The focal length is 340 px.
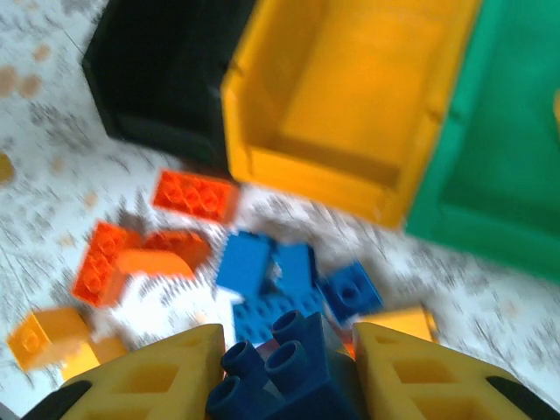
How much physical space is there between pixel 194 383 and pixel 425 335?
167 mm

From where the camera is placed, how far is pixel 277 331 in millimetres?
88

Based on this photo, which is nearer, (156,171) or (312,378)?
(312,378)

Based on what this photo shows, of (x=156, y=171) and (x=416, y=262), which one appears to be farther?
(x=156, y=171)

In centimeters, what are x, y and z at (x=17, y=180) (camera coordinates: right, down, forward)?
(-26.7, -2.9, 34.0)

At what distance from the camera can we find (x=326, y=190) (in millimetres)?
218

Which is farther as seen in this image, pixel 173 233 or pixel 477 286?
pixel 173 233

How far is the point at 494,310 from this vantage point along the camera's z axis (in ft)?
0.704

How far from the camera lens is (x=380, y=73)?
25.8 cm

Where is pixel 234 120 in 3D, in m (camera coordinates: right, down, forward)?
(-0.030, -0.055, 0.210)

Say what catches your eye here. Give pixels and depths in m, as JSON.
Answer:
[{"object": "blue brick", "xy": [276, 376], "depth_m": 0.068}]

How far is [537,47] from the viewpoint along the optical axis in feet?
0.760

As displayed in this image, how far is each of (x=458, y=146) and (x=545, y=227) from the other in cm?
10.5

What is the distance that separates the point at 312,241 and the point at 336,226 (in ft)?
0.067

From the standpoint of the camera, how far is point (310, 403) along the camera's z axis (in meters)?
0.066

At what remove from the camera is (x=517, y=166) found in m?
0.223

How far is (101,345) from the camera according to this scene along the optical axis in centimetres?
26.1

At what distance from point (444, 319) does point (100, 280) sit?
0.256 metres
